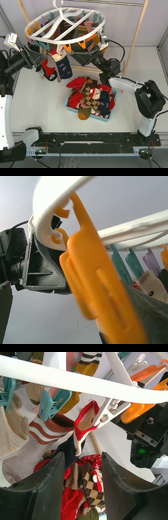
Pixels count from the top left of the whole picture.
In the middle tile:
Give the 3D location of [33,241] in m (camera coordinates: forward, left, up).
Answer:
(0.303, 0.087, 0.033)

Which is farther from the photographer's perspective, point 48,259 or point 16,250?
point 16,250

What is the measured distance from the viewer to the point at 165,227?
0.135m

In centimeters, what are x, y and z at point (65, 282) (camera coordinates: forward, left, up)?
(25.0, 2.6, -3.1)

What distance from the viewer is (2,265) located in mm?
368

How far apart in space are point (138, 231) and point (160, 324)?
0.080 metres

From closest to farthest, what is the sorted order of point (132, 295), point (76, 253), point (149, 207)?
point (76, 253) → point (132, 295) → point (149, 207)

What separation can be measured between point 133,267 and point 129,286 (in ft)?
0.502

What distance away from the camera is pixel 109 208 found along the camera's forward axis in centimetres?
64.9

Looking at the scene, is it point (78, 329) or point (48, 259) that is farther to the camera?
point (78, 329)

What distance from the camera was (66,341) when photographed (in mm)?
709

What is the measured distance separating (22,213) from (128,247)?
21.11 inches

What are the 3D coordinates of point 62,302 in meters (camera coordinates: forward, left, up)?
(0.698, 0.087, -0.168)

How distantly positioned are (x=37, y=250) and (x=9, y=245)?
101 millimetres

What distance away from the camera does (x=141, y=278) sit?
27.7 cm

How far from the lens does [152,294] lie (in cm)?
27.6

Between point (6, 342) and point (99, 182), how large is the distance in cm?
74.5

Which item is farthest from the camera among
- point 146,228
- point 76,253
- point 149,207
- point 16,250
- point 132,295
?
point 149,207

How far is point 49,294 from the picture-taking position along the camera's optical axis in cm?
70.1

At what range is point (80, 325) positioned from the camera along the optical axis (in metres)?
0.698

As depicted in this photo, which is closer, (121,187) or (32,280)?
(32,280)

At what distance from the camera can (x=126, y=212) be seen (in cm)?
64.6

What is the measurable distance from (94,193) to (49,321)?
521 mm
